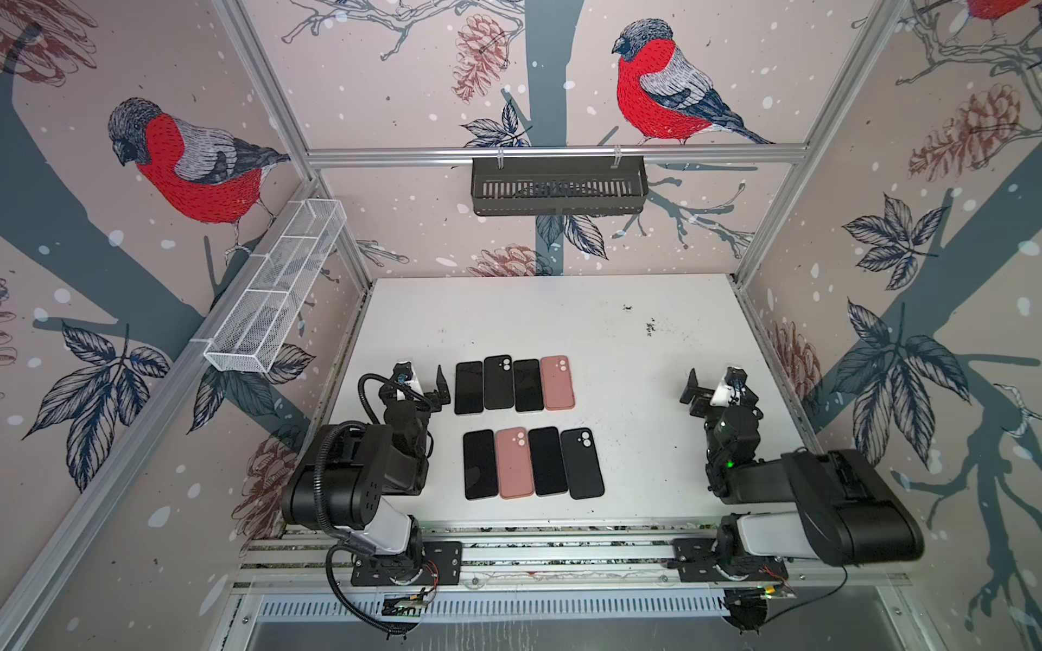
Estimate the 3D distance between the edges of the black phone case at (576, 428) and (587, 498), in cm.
14.9
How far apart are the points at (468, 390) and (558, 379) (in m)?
0.23
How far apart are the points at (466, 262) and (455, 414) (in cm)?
51.1
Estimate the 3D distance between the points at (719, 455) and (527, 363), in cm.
50.2
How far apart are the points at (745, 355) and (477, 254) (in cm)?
82.4
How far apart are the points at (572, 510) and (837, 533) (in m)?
0.49
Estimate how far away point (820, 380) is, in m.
0.94
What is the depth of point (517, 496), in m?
0.82
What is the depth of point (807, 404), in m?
0.99
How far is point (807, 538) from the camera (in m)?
0.47
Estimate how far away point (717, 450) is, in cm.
72.3
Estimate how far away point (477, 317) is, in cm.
116.1
